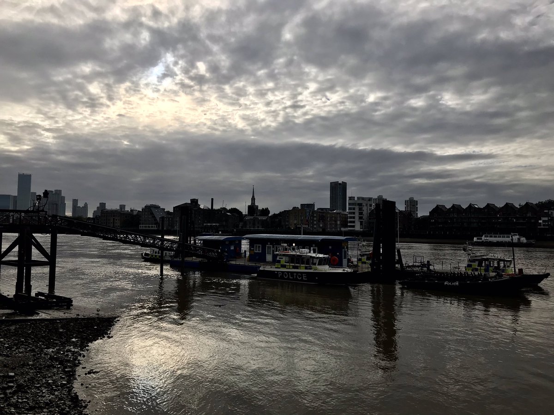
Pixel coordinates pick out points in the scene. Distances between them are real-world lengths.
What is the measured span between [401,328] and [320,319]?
17.5 ft

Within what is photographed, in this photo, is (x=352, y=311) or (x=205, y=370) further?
(x=352, y=311)

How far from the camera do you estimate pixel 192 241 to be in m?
78.4

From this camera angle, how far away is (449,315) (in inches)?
1027

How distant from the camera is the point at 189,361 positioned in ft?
54.1

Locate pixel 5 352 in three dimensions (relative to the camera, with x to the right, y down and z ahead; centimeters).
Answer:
(-1172, 626, 1511)

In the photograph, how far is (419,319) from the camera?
24.8 meters

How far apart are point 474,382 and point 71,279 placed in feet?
138

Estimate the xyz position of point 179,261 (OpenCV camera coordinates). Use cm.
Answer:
(-1447, 804, 5191)

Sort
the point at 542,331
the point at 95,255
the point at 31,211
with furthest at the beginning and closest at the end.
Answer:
the point at 95,255 → the point at 31,211 → the point at 542,331

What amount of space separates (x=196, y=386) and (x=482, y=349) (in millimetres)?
14998

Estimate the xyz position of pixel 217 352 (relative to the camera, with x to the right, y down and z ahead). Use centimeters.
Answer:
(-301, 731, 1764)

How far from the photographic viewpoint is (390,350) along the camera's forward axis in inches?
728

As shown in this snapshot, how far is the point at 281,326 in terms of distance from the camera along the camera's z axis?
22.4 m

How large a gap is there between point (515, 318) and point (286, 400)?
2063 centimetres

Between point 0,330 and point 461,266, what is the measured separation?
177 feet

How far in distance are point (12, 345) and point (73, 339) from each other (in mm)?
2497

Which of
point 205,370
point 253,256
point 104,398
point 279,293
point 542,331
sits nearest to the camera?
point 104,398

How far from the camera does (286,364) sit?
16.3 m

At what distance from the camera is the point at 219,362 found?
1641 cm

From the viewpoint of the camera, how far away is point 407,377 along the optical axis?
15258mm

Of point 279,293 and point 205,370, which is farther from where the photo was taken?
point 279,293
